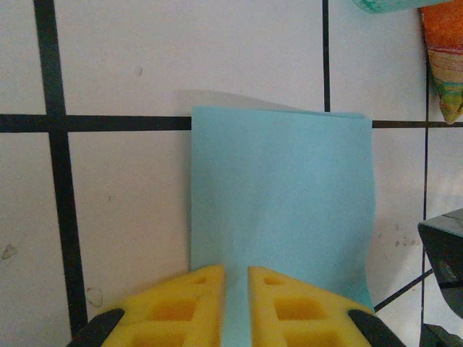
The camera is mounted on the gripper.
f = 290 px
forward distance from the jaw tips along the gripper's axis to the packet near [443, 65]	11 cm
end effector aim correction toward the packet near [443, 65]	Right by 12 cm / up by 6 cm
